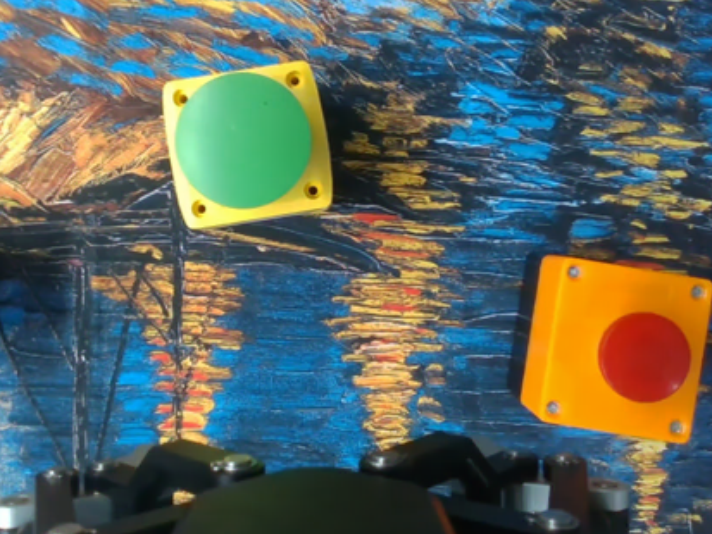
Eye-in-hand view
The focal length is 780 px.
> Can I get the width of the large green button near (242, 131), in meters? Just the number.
0.059
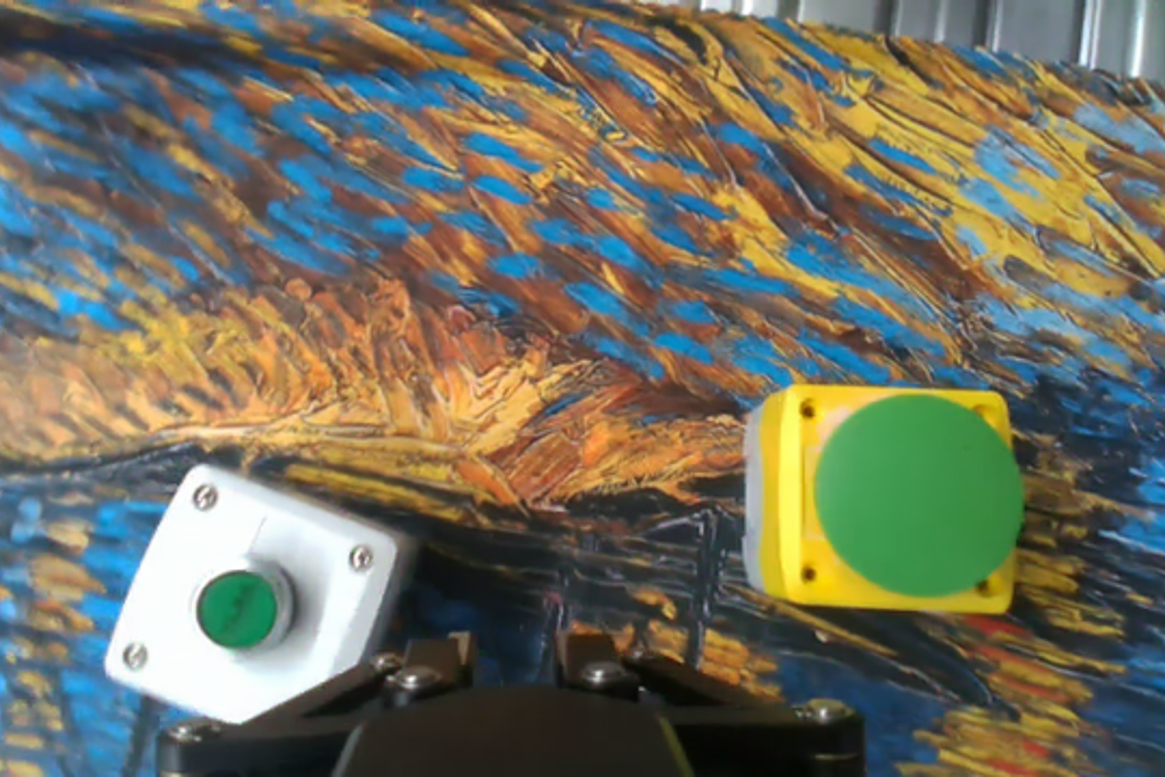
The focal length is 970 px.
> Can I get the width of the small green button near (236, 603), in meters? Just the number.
0.023
